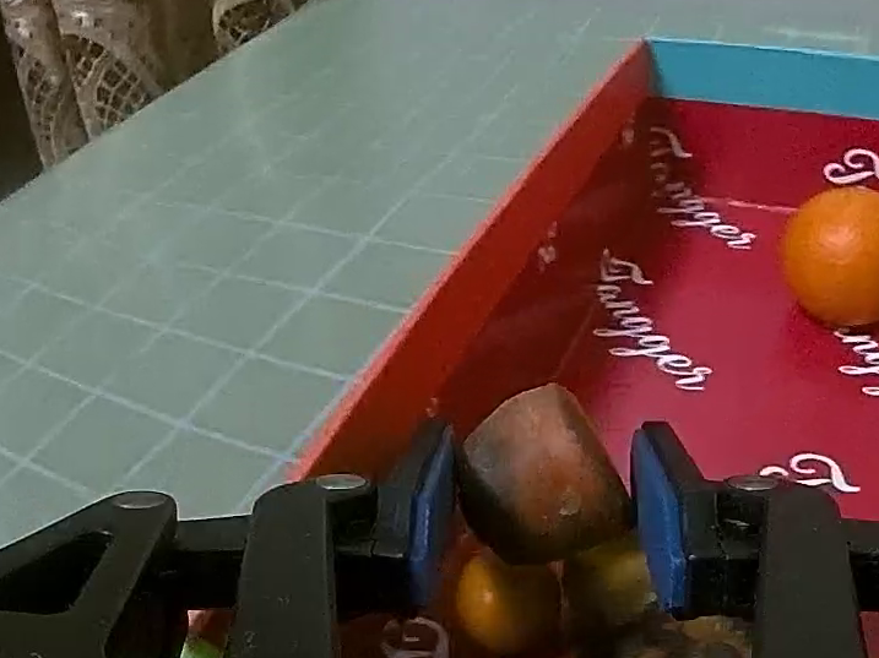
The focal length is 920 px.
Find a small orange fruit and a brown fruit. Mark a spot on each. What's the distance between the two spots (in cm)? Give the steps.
Small orange fruit: pixel (850, 257), depth ≈ 23.3 cm
Brown fruit: pixel (543, 496), depth ≈ 13.0 cm
Offset across the image ≈ 8.6 cm
Depth offset = 23.3 - 13.0 = 10.3 cm
Straight-line distance = sqrt(offset across the image^2 + depth offset^2) = sqrt(8.6^2 + 10.3^2) = 13.4 cm
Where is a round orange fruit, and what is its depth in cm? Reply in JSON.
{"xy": [509, 607], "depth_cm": 15.7}
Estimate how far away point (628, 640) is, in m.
0.131
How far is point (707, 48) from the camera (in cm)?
28.8
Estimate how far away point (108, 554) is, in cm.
8.1
